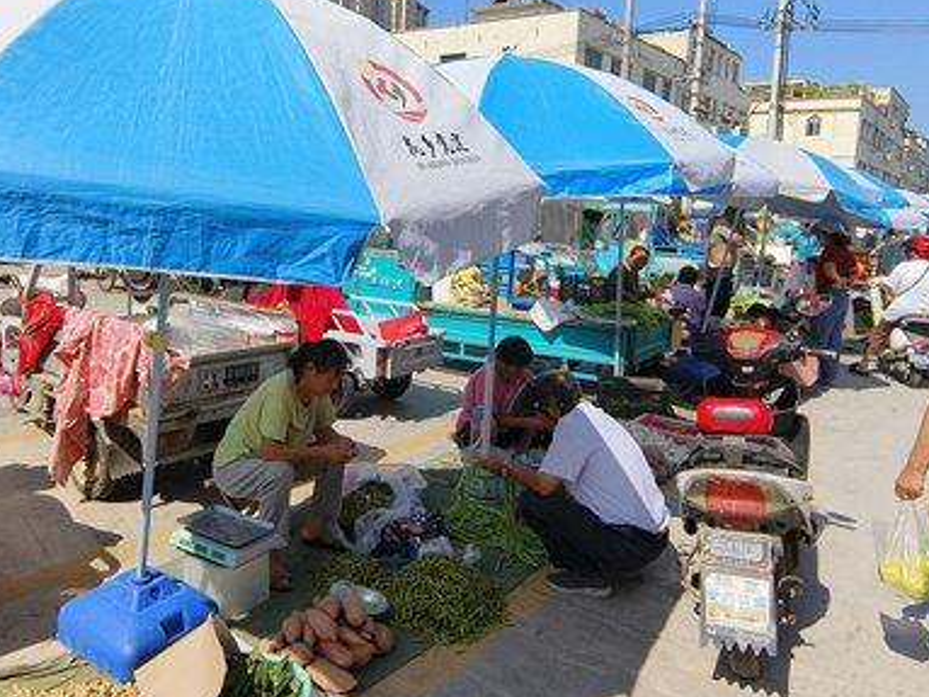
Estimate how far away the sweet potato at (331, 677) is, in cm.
358.0
